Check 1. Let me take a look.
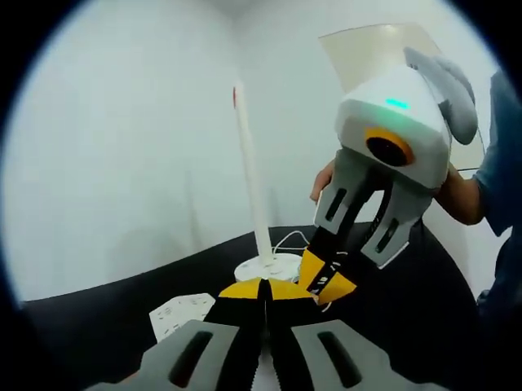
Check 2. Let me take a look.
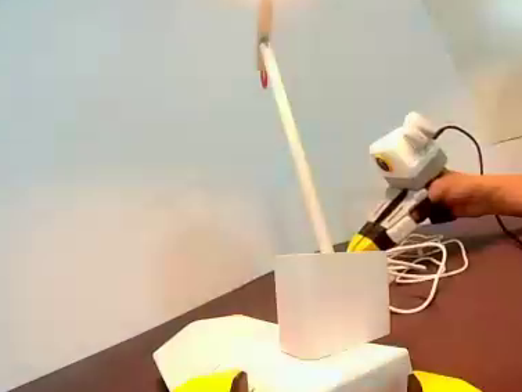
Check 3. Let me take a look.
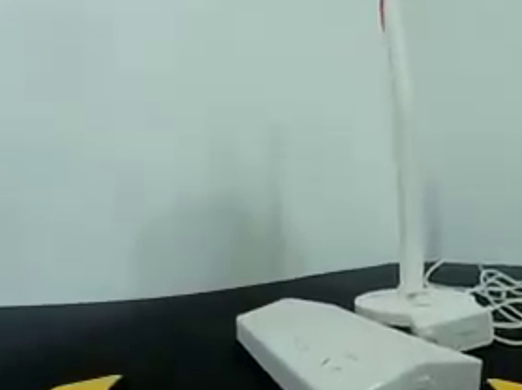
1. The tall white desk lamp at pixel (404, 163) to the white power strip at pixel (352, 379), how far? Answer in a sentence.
The white power strip at pixel (352, 379) lies at a distance from the tall white desk lamp at pixel (404, 163) of about 339 mm.
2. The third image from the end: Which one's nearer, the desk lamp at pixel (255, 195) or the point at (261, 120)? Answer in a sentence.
Between the desk lamp at pixel (255, 195) and the point at (261, 120), the one more in the foreground is the desk lamp at pixel (255, 195).
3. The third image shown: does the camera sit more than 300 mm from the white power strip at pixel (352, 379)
no
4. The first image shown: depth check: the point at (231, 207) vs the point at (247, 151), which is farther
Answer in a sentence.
Out of the point at (231, 207) and the point at (247, 151), the one further from the camera is the point at (231, 207).
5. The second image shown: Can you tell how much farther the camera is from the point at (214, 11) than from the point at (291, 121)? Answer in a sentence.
Along the optical axis, the point at (214, 11) is offset behind the point at (291, 121) by 414 mm.
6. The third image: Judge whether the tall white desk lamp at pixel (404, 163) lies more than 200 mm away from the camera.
yes
